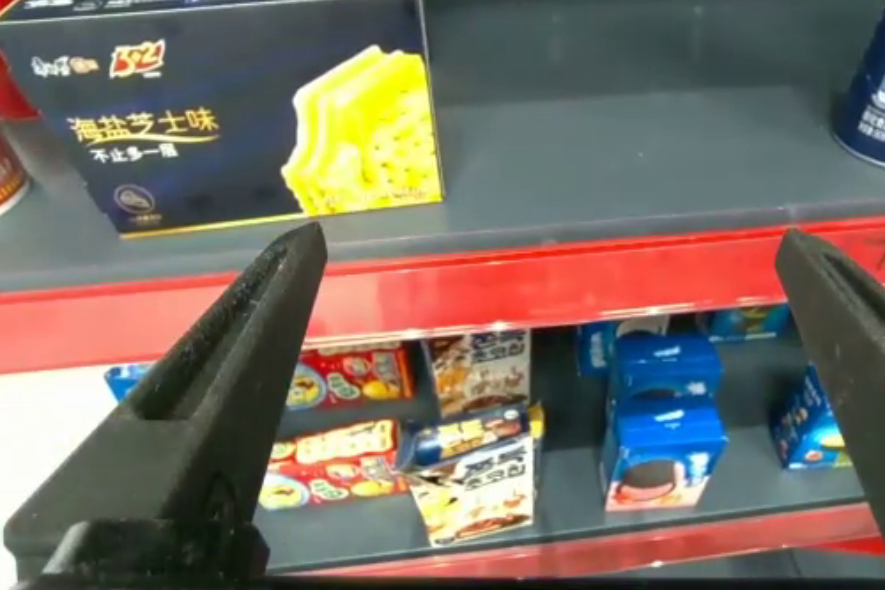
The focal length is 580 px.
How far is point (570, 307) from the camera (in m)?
0.288
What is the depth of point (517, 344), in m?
0.588
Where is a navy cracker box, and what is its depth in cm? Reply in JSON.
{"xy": [229, 93], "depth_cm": 23.7}
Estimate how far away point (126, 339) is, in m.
0.283
